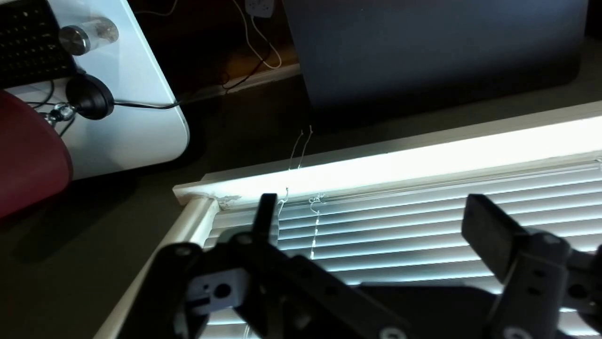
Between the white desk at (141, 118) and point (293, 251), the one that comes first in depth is point (293, 251).
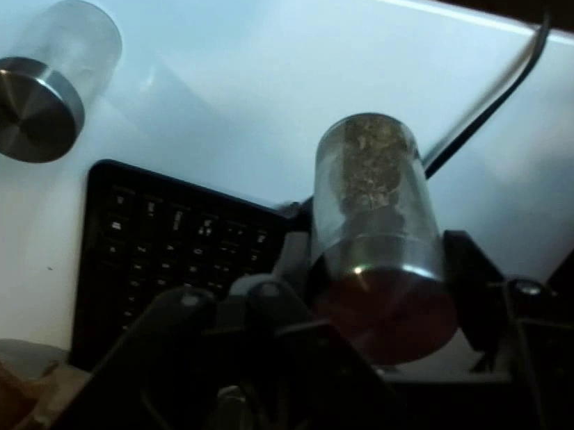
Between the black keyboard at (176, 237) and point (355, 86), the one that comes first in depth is point (355, 86).
